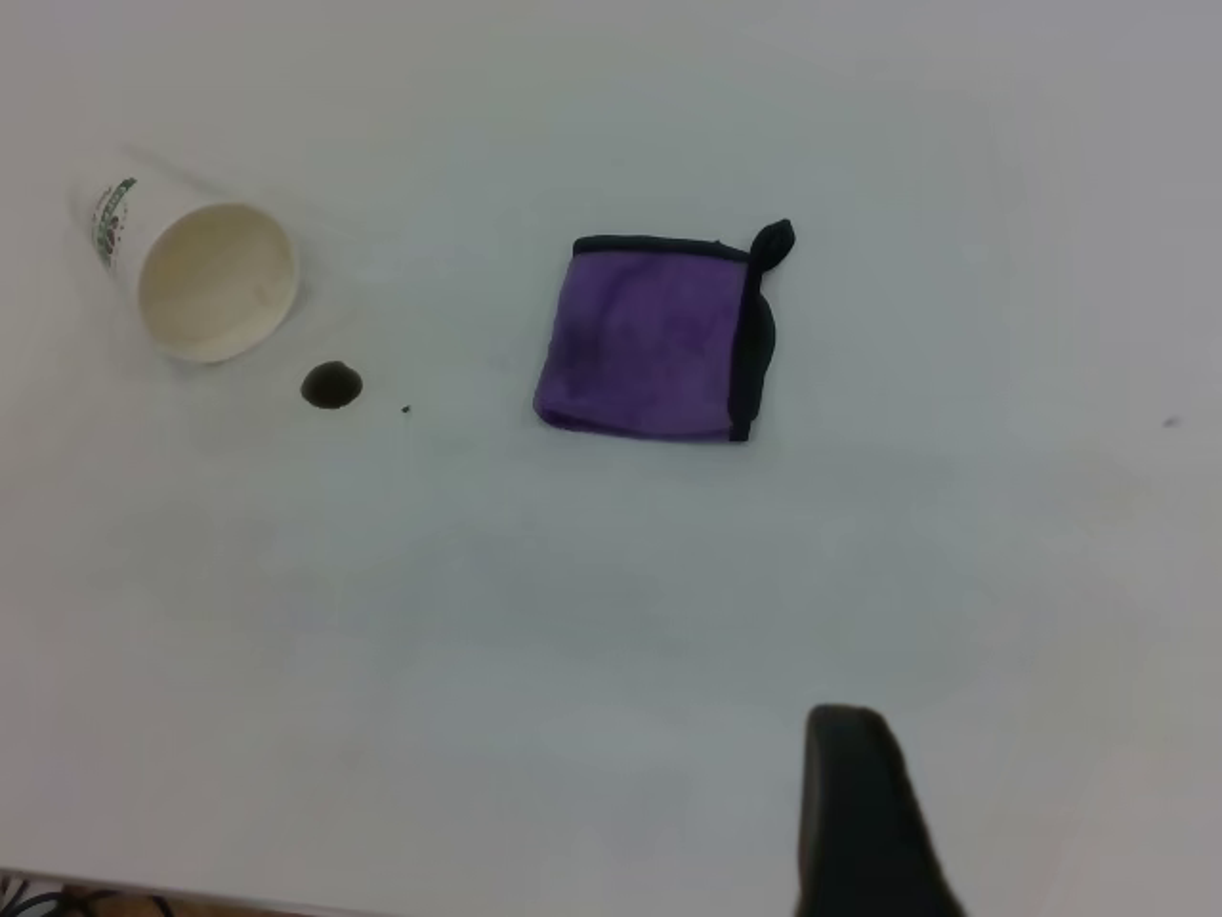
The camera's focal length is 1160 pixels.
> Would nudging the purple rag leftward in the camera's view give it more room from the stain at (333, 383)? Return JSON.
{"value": "no"}
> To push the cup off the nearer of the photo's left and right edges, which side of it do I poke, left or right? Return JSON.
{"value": "right"}
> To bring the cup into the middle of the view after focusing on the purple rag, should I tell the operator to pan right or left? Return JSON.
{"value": "left"}
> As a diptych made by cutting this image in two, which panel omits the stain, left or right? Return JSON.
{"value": "right"}
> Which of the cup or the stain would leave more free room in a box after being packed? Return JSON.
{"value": "the stain"}
